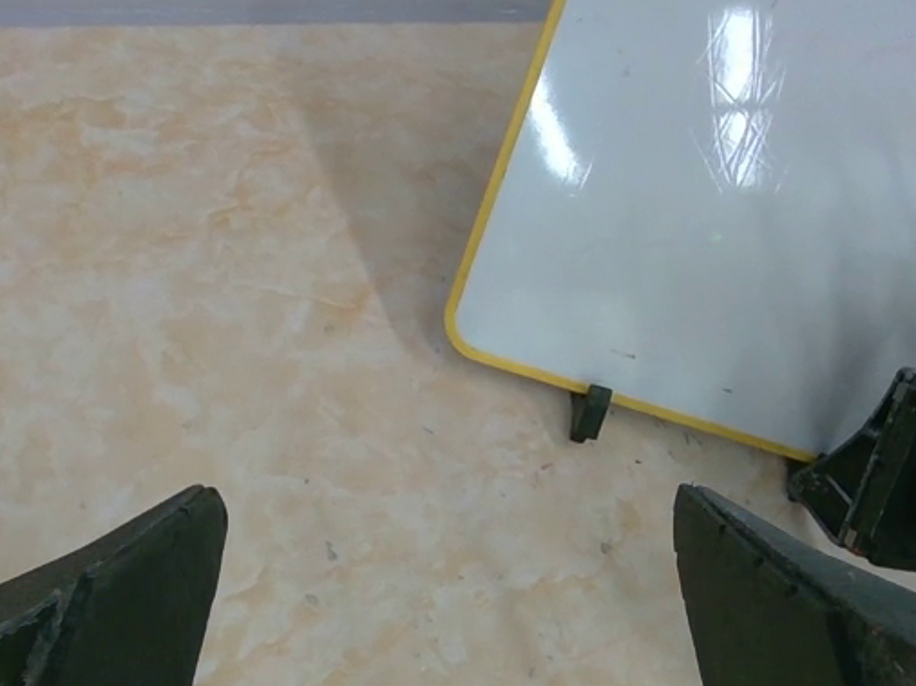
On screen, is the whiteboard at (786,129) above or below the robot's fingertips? above
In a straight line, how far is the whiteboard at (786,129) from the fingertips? 13.6 in
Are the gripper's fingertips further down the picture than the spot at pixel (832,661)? no
